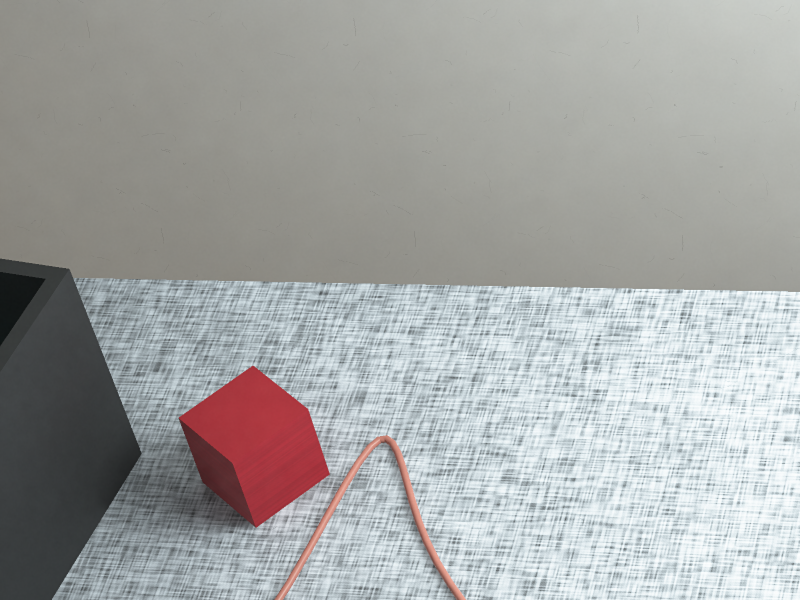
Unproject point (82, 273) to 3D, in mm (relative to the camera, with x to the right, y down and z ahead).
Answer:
(-192, -16, 1844)

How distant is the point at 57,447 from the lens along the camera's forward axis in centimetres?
136.3

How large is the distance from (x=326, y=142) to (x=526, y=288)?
0.288m

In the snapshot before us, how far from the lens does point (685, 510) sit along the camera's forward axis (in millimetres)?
1333

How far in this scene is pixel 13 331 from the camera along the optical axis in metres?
1.329

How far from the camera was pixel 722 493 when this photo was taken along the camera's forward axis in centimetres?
133.6

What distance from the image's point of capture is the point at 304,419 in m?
1.368

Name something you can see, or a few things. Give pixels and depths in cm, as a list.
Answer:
- block (254, 446): 135.7 cm

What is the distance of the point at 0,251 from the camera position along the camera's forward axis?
1848mm

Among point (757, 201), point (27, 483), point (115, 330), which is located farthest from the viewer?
point (757, 201)

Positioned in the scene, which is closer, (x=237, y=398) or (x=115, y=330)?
(x=237, y=398)

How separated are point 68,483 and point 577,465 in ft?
0.751

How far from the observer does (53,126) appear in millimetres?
1760

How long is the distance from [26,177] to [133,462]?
1.344 feet

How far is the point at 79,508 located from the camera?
4.550 feet

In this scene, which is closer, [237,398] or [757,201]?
[237,398]

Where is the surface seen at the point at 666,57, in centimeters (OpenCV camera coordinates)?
(14.0, -12.8, 160.8)

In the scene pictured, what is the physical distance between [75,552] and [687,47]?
17.36 inches
